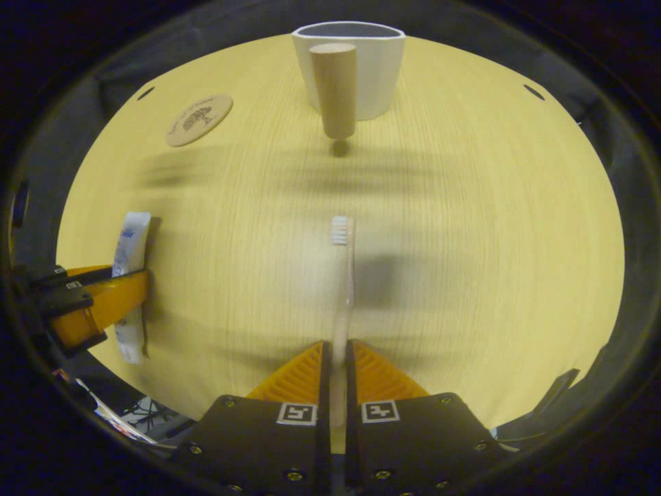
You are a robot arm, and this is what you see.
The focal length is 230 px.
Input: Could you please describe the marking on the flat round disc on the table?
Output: It has a dark printed design in the middle with what looks like lettering around it.
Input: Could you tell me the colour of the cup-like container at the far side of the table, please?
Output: The container is white or pale grey.
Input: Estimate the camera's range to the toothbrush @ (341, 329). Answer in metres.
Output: roughly 0.137 m
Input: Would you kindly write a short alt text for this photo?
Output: A fisheye view of robotic grippers at a table, with one holding a toothbrush and another at a tube on the left.
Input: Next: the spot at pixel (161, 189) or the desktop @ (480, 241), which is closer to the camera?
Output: the desktop @ (480, 241)
